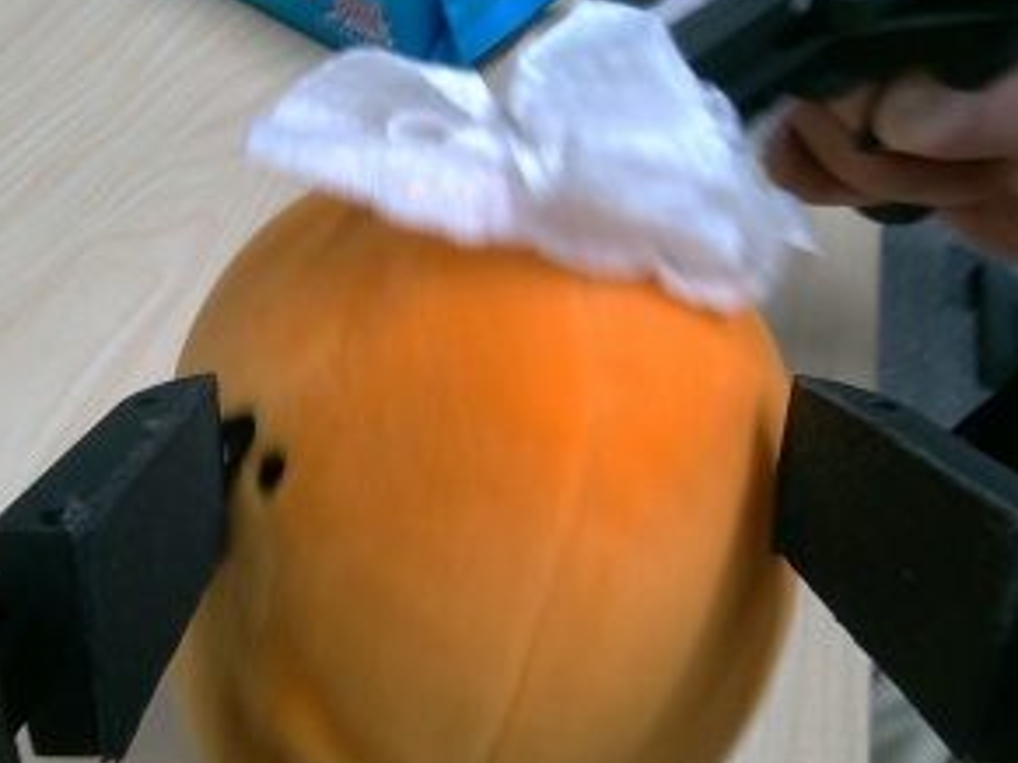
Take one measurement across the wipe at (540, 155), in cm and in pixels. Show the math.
True size ≈ 3.6 cm
Edge pixels: (518, 241), (582, 1)
Size in pixels = √((582 - 518)² + (241 - 1)²) = 248 px
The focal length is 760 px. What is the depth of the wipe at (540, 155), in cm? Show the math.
Depth = focal length × true size / size in pixels = 760 × 3.6 / 248 = 11.0 cm
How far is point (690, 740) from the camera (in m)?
0.089
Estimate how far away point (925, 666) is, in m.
0.072
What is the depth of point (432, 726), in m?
0.092
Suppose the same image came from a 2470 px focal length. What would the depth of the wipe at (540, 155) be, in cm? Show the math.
Depth = focal length × true size / size in pixels = 2470 × 3.6 / 248 = 35.9 cm
